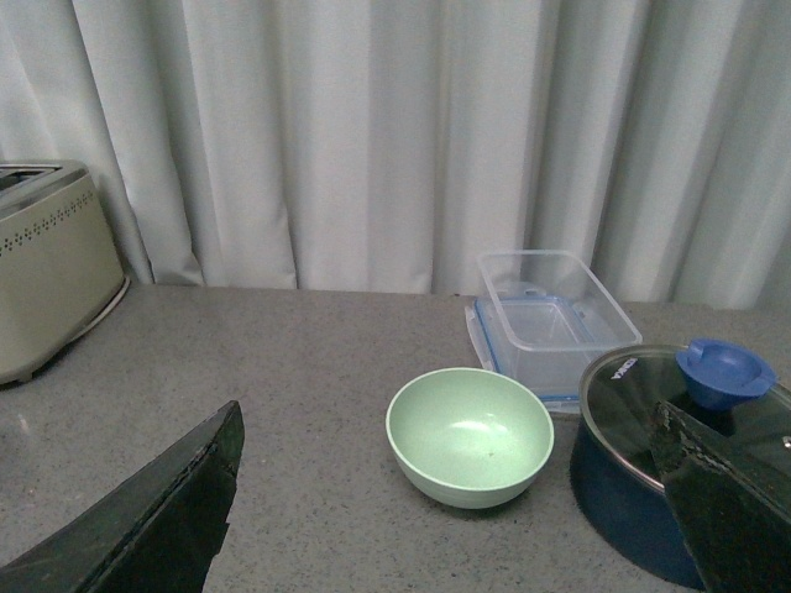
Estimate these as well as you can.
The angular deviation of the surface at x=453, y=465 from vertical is 84°.
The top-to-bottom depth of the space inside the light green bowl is 0.052m.
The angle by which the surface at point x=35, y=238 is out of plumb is 1°.
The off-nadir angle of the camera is 60°.
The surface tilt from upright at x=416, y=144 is 0°.
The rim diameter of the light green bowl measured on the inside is 0.124m.
